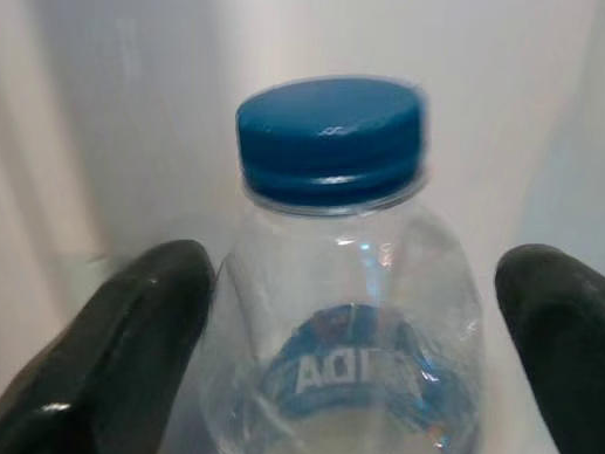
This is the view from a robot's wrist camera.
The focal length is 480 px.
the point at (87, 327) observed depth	2.6 inches
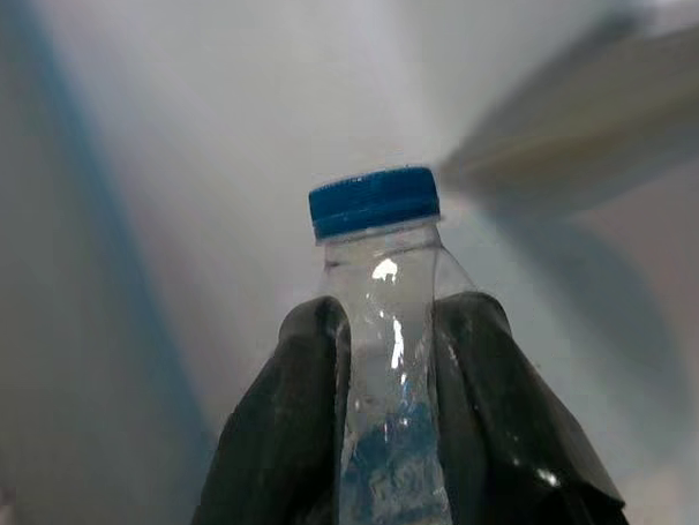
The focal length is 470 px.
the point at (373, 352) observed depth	3.7 inches
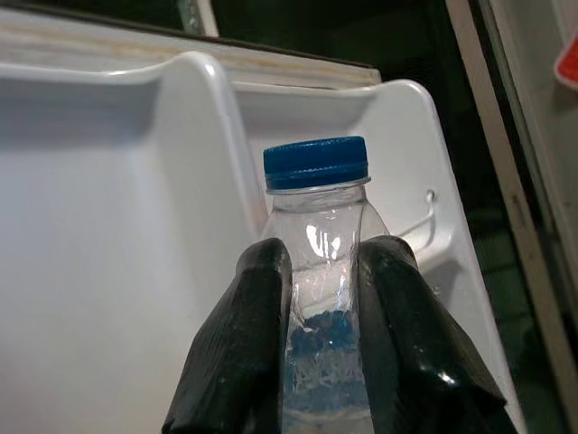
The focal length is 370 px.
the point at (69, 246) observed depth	5.6 inches
